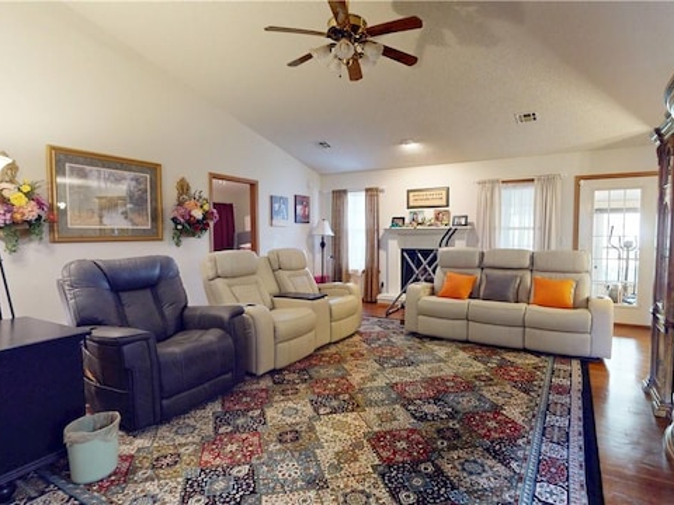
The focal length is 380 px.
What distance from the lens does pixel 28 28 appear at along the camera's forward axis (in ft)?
11.3

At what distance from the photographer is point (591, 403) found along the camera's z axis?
2551mm

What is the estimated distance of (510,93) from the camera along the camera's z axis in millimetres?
3744

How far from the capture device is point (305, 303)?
3.77 metres

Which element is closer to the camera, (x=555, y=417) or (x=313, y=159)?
(x=555, y=417)

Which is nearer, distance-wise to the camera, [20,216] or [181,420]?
[181,420]

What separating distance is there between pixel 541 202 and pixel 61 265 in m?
5.64

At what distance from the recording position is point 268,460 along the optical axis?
2.00 m

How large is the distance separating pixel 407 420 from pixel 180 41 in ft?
13.0

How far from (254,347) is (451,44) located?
305cm

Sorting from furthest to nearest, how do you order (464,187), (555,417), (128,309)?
(464,187), (128,309), (555,417)

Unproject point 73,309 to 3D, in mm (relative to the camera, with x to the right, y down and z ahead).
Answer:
(-1636, 357, 2498)

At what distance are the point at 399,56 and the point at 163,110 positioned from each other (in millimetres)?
3035

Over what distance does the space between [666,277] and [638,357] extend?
166 cm

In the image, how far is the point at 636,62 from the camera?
2905 millimetres

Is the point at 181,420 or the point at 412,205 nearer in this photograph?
the point at 181,420

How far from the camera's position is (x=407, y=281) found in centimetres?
624

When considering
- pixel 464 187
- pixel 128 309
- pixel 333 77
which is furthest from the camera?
pixel 464 187

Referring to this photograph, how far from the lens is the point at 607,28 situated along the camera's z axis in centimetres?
264

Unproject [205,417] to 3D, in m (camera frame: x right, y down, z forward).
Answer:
(-0.83, 1.07, 2.51)

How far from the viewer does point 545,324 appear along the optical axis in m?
3.51

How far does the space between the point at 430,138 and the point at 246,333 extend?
3.53 m

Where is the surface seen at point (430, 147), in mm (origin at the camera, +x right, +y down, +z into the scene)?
(1361, -1502, 5343)
